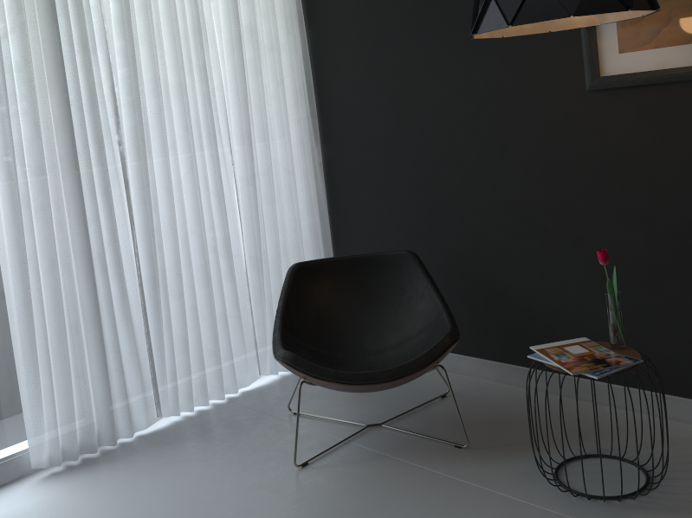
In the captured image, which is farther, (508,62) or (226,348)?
(226,348)

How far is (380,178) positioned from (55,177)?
1.64 m

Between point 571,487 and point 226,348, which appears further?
point 226,348

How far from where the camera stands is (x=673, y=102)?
2878 mm

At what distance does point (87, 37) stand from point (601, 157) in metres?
2.22

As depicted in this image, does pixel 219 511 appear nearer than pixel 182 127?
Yes

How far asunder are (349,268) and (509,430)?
1.00 metres

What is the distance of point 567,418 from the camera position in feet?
10.8

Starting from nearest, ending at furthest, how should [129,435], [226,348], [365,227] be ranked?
1. [129,435]
2. [226,348]
3. [365,227]

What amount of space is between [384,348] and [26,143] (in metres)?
1.77

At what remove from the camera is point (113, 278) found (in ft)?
11.3

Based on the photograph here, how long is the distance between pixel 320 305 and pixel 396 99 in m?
1.11

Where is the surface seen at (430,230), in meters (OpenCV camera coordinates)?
(0.42, -0.15, 3.84)

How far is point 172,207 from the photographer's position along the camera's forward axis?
3.57 m

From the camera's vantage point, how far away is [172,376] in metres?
3.68

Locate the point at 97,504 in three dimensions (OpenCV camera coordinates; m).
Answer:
(-0.95, 0.93, 2.98)

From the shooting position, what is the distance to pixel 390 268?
361cm

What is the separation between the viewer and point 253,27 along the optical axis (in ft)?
12.6

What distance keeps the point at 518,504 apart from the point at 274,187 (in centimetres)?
200

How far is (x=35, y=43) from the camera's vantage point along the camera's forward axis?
3.08 metres

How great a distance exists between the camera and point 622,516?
101 inches

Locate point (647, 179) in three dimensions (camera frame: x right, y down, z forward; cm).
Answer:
(117, -31, 302)

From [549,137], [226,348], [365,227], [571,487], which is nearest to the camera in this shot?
[571,487]
